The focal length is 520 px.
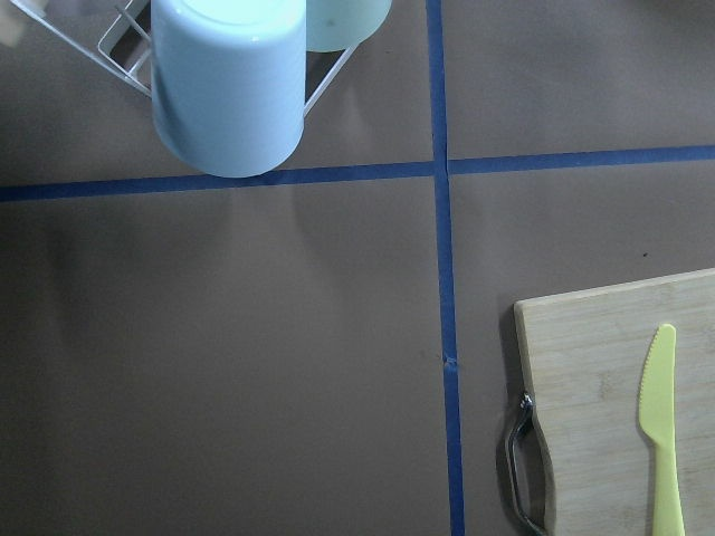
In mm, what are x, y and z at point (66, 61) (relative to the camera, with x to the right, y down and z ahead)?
(-196, -141, 347)

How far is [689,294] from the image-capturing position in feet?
1.125

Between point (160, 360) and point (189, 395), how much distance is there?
0.104 ft

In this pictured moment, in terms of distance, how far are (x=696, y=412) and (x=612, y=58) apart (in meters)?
0.244

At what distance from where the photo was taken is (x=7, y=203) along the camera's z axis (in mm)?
351

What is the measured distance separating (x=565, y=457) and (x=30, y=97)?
435 millimetres

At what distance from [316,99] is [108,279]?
0.187m

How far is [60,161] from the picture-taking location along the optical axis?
1.150ft

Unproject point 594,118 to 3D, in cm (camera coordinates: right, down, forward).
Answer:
(15.9, -10.2, 34.9)

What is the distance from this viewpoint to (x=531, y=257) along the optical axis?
1.163 feet

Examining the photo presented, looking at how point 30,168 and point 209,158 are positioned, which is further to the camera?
point 30,168

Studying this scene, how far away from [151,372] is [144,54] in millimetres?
213

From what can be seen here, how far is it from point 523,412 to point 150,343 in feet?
0.854

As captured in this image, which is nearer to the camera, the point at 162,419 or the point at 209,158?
the point at 209,158

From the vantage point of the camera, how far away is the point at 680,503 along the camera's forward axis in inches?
13.85

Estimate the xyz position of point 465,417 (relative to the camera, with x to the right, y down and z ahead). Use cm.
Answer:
(7.4, 10.1, 36.1)

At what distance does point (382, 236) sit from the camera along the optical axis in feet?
1.162

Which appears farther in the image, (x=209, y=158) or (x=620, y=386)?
(x=620, y=386)

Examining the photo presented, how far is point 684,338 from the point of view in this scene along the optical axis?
1.130 ft

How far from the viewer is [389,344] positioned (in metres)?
0.358

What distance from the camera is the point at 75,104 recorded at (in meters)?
0.349
